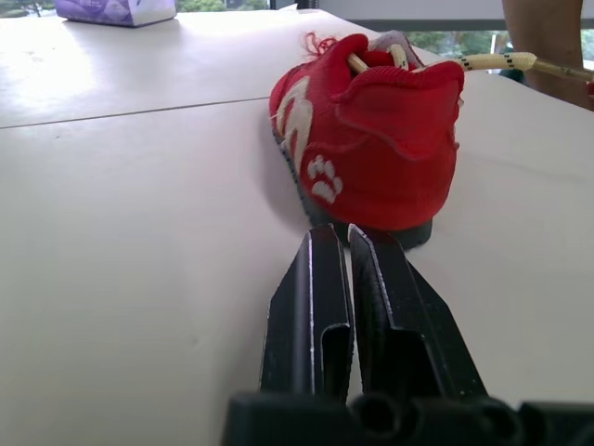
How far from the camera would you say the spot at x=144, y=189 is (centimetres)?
18 cm
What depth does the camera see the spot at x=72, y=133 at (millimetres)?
225 mm
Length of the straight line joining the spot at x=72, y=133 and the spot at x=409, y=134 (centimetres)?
21 cm
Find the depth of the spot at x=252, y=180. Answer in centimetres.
18 cm
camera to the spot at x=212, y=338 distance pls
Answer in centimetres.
11 cm
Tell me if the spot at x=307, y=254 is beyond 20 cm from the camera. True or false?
false
